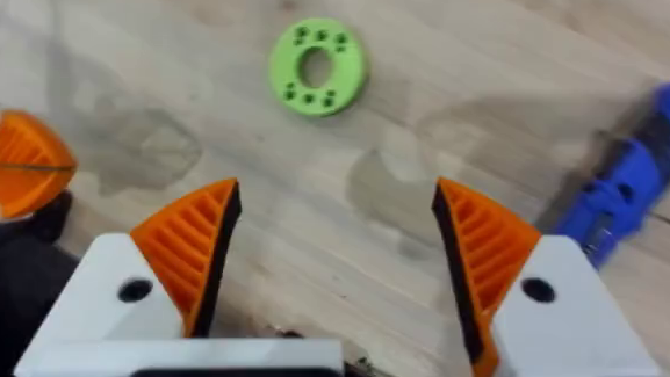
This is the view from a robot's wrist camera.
* **greater camera distance (the spot at pixel (138, 95), the spot at pixel (163, 306)):** the spot at pixel (138, 95)
* **greater camera distance (the spot at pixel (413, 146), the spot at pixel (34, 34)):** the spot at pixel (34, 34)
* **greater camera distance (the spot at pixel (648, 150), the spot at pixel (310, 125)):** the spot at pixel (310, 125)
* **the spot at pixel (581, 89) depth:** 357mm
* **Euclidean distance the spot at pixel (310, 125) to the spot at pixel (138, 95):** 198mm
* **line length the spot at pixel (413, 146) to the spot at pixel (581, 89):** 145mm
* **measured distance the spot at pixel (648, 150) to the spot at pixel (163, 306):** 356mm
